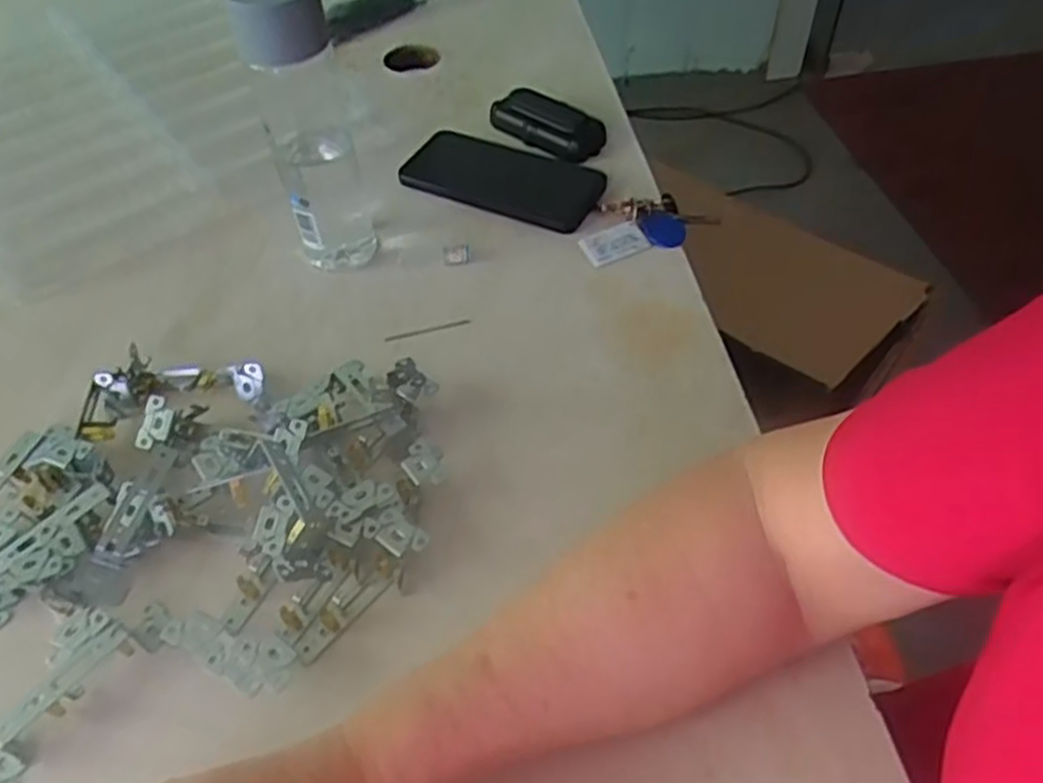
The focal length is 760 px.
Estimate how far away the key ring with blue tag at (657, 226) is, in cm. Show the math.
Edge pixels: (582, 250), (717, 218)
Actual size ≈ 10.8 cm
Size in pixels = sqrt((717 - 582)^2 + (250 - 218)^2) = 139 px
Distance from the camera = focal length * actual size / size in pixels = 760 * 10.8 / 139 = 59.1 cm
